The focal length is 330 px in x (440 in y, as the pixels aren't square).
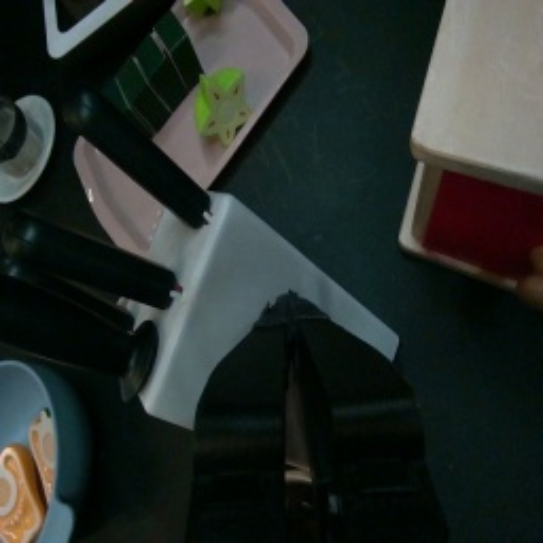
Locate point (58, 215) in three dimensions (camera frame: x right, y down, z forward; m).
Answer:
(-0.211, -0.040, 0.324)

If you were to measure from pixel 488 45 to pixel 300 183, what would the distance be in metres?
0.144

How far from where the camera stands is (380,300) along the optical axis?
21.9cm

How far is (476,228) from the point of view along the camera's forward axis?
16.8 cm

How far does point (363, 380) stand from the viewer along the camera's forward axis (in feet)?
0.269

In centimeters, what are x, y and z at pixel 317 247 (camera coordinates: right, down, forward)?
(3.1, -1.2, 24.0)

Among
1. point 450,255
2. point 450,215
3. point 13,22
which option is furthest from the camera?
point 13,22

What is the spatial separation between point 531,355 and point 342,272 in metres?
0.114

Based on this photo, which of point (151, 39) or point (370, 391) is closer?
point (370, 391)

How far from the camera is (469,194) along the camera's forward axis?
149mm

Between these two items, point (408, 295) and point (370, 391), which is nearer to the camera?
point (370, 391)

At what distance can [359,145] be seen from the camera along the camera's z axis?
9.75 inches

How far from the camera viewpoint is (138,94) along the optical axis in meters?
0.270

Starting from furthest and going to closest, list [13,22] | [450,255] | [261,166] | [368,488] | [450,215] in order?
[13,22] > [261,166] > [450,255] > [450,215] > [368,488]

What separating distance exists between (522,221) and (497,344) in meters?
0.072

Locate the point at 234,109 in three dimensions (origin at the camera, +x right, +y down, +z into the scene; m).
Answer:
(-0.031, -0.094, 0.261)

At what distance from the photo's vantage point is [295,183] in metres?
0.256

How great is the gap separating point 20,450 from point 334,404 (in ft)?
0.930

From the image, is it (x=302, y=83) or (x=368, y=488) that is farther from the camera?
(x=302, y=83)

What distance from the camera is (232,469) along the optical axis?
7.1 cm

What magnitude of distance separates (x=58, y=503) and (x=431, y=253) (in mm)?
265

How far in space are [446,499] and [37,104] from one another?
44.8cm

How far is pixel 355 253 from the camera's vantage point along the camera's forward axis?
0.231 meters
